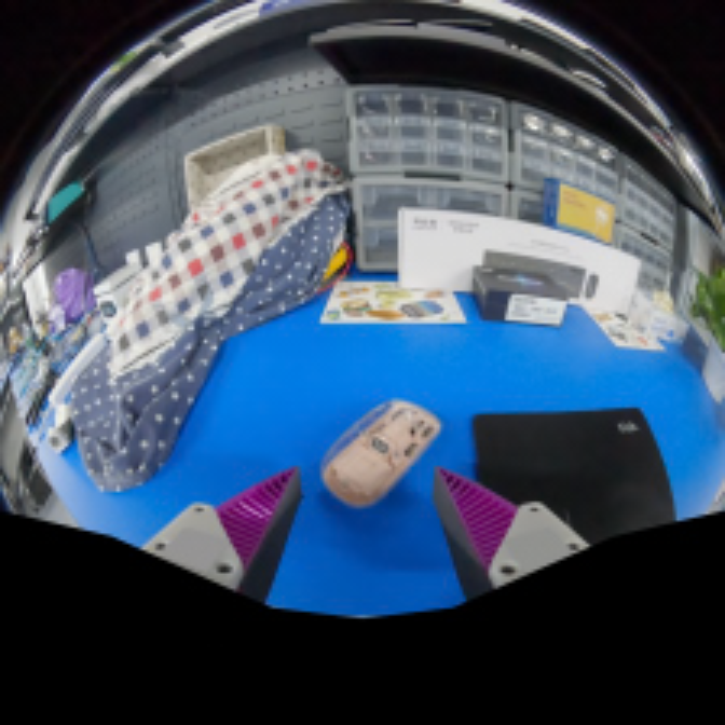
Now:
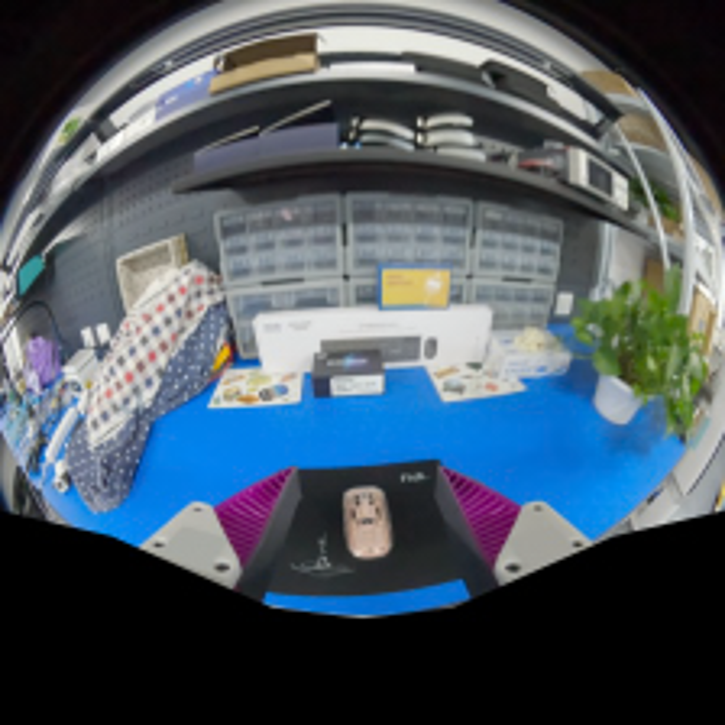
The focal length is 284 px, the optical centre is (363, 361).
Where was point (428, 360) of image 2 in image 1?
[587, 300]
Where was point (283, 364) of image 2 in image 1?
[428, 276]
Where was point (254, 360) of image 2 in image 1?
[379, 273]
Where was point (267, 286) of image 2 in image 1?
[411, 178]
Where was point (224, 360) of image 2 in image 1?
[339, 268]
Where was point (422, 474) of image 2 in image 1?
[633, 424]
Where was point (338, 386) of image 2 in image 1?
[515, 308]
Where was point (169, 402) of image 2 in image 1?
[255, 313]
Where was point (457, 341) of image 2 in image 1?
[613, 285]
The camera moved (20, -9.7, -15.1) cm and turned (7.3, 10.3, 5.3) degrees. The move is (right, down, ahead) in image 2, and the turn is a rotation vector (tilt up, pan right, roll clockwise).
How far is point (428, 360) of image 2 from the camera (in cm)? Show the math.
Match in image 1: (587, 300)
Lens distortion: too large to triangulate
Estimated depth ~ 66.3 cm
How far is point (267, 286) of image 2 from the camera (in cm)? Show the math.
Match in image 1: (411, 178)
Lens distortion: too large to triangulate
Estimated depth ~ 61.2 cm
